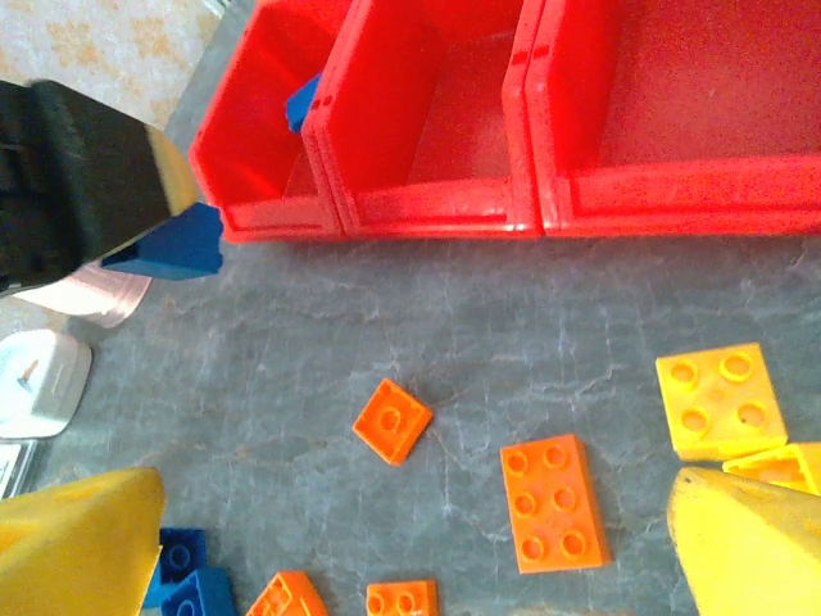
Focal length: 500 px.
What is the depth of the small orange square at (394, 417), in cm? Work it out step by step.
Actual span ≈ 3.2 cm
Edges: (374, 449), (409, 395)
Span in pixels = √((409 - 374)² + (449 - 395)²) = 64 px
Depth = focal length · actual span / span in pixels = 500 · 3.2 / 64 = 25.0 cm
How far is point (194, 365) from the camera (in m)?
0.378
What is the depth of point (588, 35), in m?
0.237
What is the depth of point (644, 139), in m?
0.252
